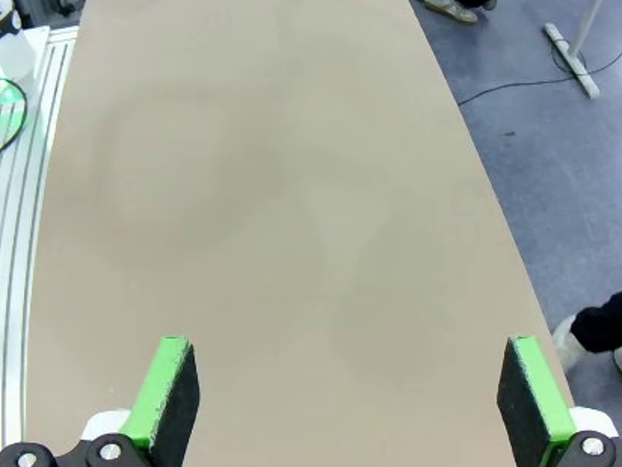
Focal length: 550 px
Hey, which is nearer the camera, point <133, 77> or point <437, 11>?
point <133, 77>
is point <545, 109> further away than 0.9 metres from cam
yep
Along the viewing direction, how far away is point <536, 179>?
about 1.86 metres
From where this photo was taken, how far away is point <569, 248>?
about 1.71 metres
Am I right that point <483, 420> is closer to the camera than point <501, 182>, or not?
yep
